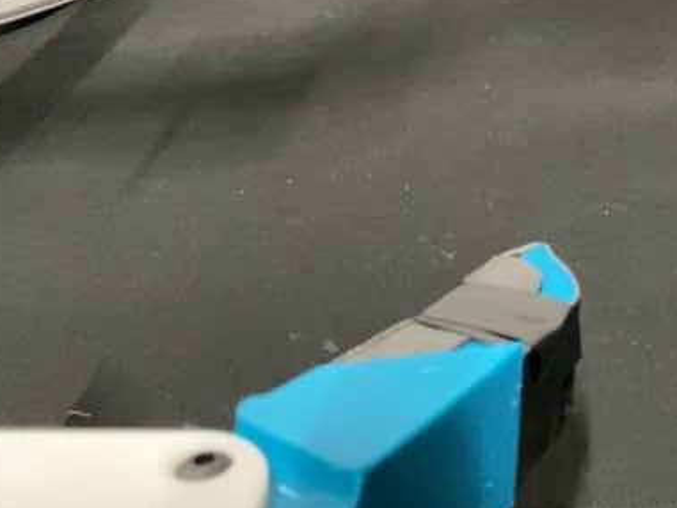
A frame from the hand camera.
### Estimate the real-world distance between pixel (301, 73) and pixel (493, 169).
Roughly 5.6 in.

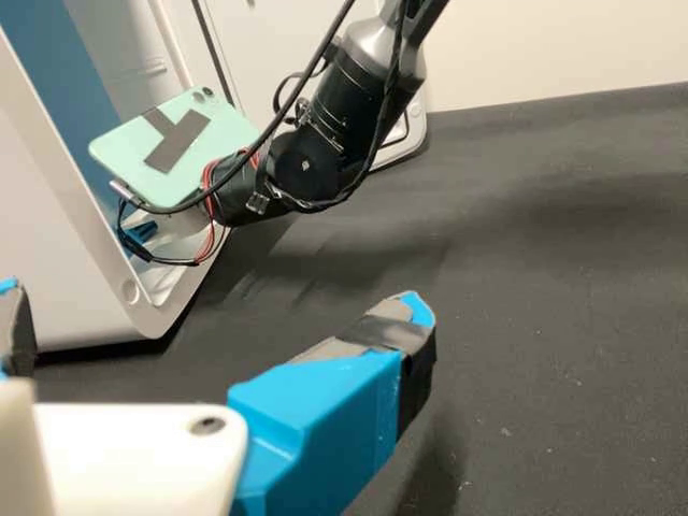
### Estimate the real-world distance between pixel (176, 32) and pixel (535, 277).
Roughly 16.5 in.

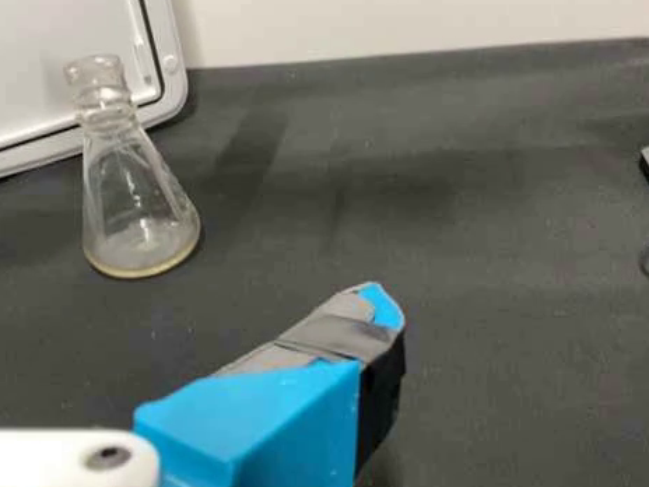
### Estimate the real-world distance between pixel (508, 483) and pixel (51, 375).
Roughly 9.1 in.

